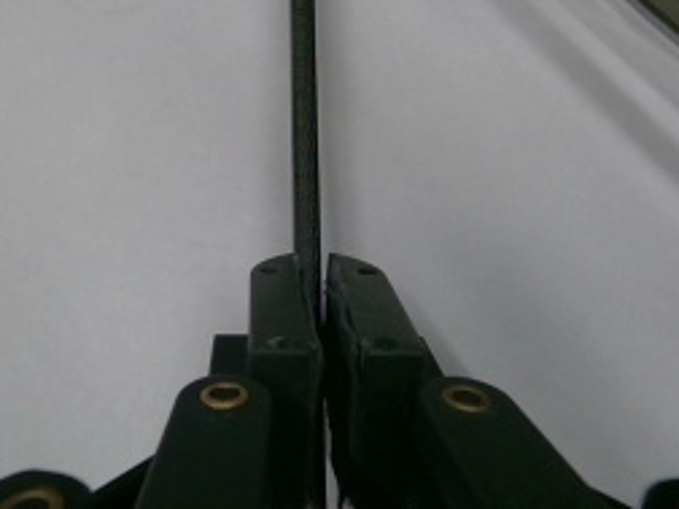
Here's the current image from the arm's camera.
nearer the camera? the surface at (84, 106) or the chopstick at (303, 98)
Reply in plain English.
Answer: The chopstick at (303, 98) is nearer the lens.
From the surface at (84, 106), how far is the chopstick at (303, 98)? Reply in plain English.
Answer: Around 2.4 inches, point to point.
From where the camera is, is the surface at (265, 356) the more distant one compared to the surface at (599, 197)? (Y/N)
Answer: N
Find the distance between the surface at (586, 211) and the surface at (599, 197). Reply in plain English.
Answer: Roughly 0.2 inches.
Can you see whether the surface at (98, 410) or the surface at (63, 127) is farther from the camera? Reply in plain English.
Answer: Farther: the surface at (63, 127)
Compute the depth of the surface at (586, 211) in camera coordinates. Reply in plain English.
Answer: Roughly 5.4 inches.
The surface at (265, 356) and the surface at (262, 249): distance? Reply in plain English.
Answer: I'd say 2.2 inches.
